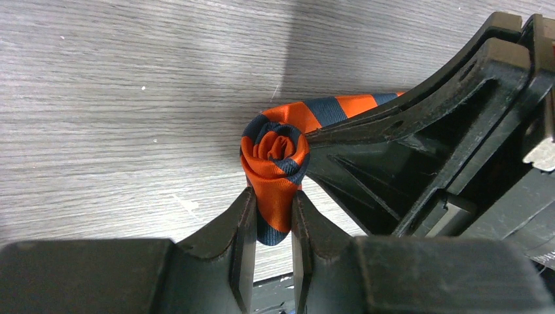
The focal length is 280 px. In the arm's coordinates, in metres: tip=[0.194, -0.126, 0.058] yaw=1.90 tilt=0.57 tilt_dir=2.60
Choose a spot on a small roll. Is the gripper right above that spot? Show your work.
Small roll: pixel (275, 147)
Where the gripper would land: (241, 153)
Gap right in the picture ≈ 0.000 m
Gap up in the picture ≈ 0.028 m
Picture right, in the arm's axes = (cos(yaw), sin(yaw)) = (cos(1.90), sin(1.90)) = (-0.323, 0.946)
Picture up, in the arm's axes = (-sin(yaw), cos(yaw)) = (-0.946, -0.323)
Move = gap right × picture right + gap up × picture up = 0.000 × (-0.323, 0.946) + 0.028 × (-0.946, -0.323) = (-0.026, -0.009) m
Goal = tip + move = (0.194, -0.126) + (-0.026, -0.009) = (0.168, -0.135) m
Distance to move = √((-0.026)² + (-0.009)²) = 0.028 m
Lined up (within 0.02 m)? 0.028 ≥ 0.02, so no
